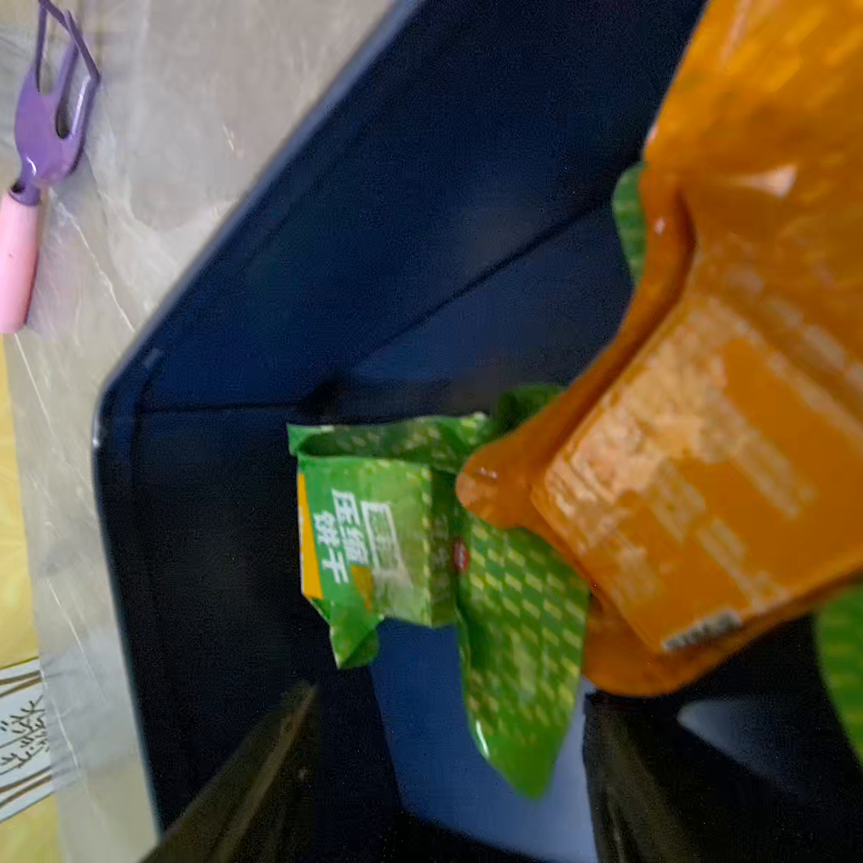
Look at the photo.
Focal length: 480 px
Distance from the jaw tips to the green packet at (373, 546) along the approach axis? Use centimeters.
2.1cm
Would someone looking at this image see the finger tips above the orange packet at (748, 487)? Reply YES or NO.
NO
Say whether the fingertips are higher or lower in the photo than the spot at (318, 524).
lower
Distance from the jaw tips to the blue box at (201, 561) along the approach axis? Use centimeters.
2.5cm
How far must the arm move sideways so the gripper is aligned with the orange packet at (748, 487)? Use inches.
right 1.4in
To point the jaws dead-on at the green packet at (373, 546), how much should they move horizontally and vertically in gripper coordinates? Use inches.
left 0.6in; up 0.8in
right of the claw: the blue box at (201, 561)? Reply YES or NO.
NO
